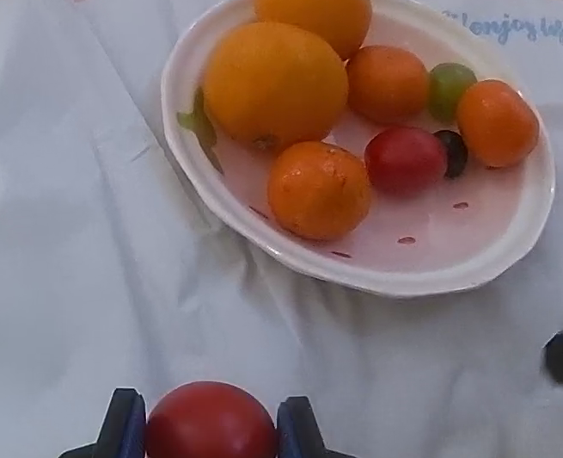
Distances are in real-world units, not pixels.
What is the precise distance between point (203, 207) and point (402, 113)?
4.51 inches

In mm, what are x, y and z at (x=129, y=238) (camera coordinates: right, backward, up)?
(-60, -204, -3)

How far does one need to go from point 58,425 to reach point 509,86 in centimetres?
25.4

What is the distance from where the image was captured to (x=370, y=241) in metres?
0.234

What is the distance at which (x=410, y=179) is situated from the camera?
0.782ft

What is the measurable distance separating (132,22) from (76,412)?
202mm

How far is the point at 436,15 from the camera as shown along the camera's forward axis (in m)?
0.291

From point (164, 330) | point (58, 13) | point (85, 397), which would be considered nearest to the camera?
point (85, 397)

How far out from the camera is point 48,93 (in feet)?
0.739

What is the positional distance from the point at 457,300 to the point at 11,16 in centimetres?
26.4

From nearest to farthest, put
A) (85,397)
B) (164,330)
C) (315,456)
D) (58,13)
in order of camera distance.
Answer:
(315,456), (85,397), (164,330), (58,13)

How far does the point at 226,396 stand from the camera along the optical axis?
118mm

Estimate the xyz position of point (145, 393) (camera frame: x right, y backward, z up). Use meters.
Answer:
(-0.047, -0.175, -0.057)

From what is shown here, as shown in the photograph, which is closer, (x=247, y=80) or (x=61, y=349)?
(x=61, y=349)

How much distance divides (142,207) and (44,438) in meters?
0.100

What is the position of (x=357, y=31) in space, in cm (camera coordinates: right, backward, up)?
(4.0, -25.2, 9.9)

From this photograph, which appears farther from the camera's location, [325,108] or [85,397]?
[325,108]

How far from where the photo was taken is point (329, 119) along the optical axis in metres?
0.230

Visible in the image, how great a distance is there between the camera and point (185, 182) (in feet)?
0.723

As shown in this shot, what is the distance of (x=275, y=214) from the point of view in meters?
0.216

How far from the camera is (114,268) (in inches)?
7.64

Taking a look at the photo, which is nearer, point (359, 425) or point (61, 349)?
point (61, 349)
